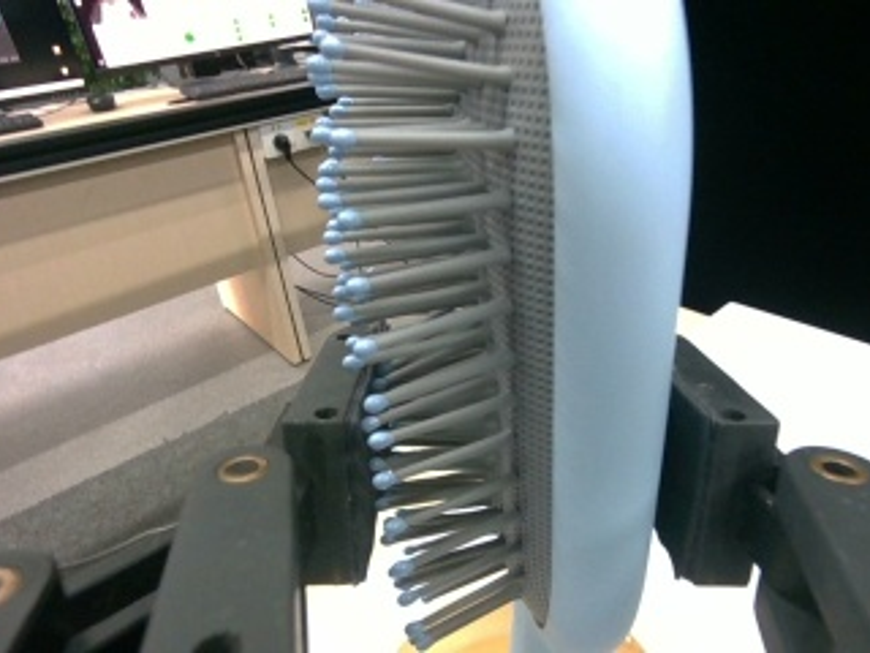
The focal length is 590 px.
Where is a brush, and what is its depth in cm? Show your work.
Pixel: (504, 202)
Opposite edges: (352, 326), (672, 326)
Span in the image = 672 - 352 = 320 px
Physical span ≈ 4.1 cm
Distance = focal length · physical span / span in the image = 590 · 4.1 / 320 = 7.6 cm
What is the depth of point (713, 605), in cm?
27.4
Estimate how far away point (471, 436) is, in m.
0.082
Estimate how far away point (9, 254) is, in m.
1.195
